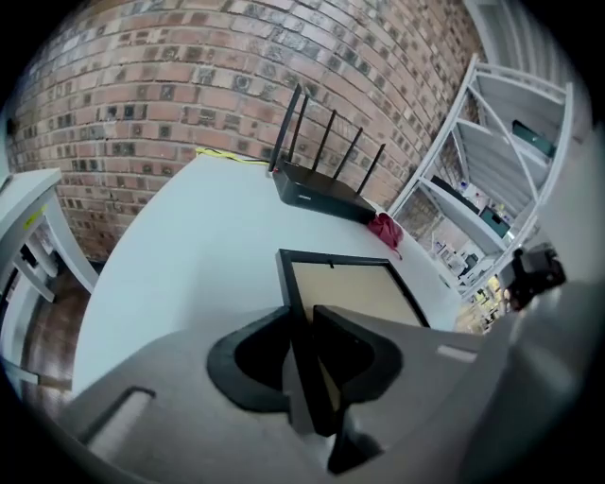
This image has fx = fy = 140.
Looking through the camera, the cloth @ (386, 231) is about 33.3 cm away.
The actual distance between the cloth @ (386, 231) and the spot at pixel (242, 226) is close to 33.2 cm.
The depth of the spot at pixel (378, 304) is 14.7 cm.
